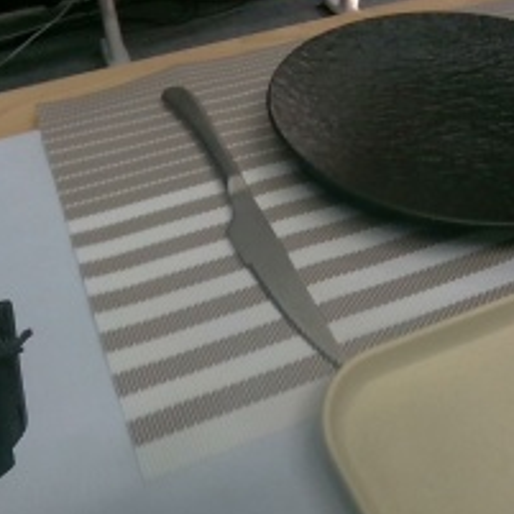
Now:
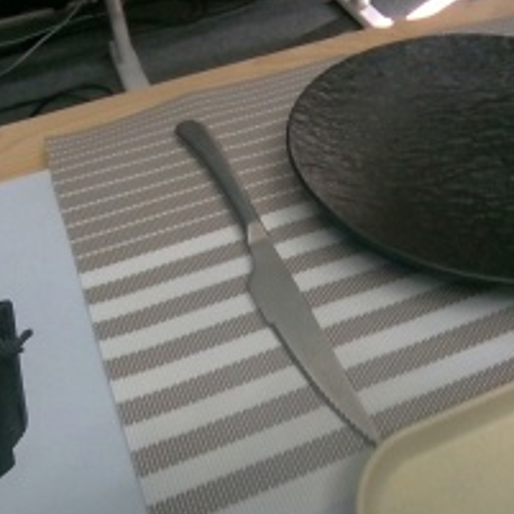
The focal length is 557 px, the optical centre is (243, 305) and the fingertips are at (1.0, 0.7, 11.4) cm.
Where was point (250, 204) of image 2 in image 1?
[232, 161]
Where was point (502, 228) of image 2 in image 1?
[468, 182]
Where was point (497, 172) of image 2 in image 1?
[465, 135]
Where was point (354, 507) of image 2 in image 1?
[321, 422]
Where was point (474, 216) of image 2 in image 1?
[443, 171]
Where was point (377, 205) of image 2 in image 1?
[352, 161]
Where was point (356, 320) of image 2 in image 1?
[330, 262]
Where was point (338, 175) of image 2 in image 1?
[316, 134]
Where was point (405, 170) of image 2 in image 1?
[379, 131]
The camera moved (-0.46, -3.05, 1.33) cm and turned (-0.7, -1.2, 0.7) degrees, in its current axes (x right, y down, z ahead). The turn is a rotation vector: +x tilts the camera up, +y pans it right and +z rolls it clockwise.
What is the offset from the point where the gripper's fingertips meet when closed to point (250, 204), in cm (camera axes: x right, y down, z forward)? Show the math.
Same point in image 1: (232, 161)
Lens distortion: small
Without the rotation = (232, 161) rotated by (0.7, 1.2, -0.7) degrees = (242, 154)
Disparity in y = 154 - 204 = -50 px
Pixels from centre = 154 - 305 = -151 px
Depth = (focal length × move down - pixels from centre × move ahead) / disparity = (557 × (-3.05) - (-151) × 1.33) / (-50) = (-1698.85 - (-200.83)) / (-50) = -1498.02 / (-50) = 30.0 cm
Right of the camera = (x - centre x) × depth / focal length = (250 - 243) × 30.0 / 557 = 0.4 cm
Down from the camera = (y - centre y) × depth / focal length = (204 - 305) × 30.0 / 557 = -5.4 cm
From the fingertips = (right, down, depth) - fingertips = (0.4, -5.4, 30.0) - (1.0, 0.7, 11.4) = (-0.6, -6.1, 18.6) cm
Is that point where the fingertips would close? no
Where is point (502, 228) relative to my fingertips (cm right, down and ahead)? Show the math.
Same point in image 1: (468, 182)
Lens distortion: small
Without the rotation = (468, 182) rotated by (0.7, 1.2, -0.7) degrees = (481, 171)
Disparity in y = 171 - 228 = -57 px
Pixels from centre = 171 - 305 = -134 px
Depth = (focal length × move down - pixels from centre × move ahead) / disparity = (557 × (-3.05) - (-134) × 1.33) / (-57) = (-1698.85 - (-178.22)) / (-57) = -1520.63 / (-57) = 26.7 cm
Right of the camera = (x - centre x) × depth / focal length = (502 - 243) × 26.7 / 557 = 12.4 cm
Down from the camera = (y - centre y) × depth / focal length = (228 - 305) × 26.7 / 557 = -3.7 cm
From the fingertips = (right, down, depth) - fingertips = (12.4, -3.7, 26.7) - (1.0, 0.7, 11.4) = (11.4, -4.4, 15.3) cm
Is that point where the fingertips would close? no
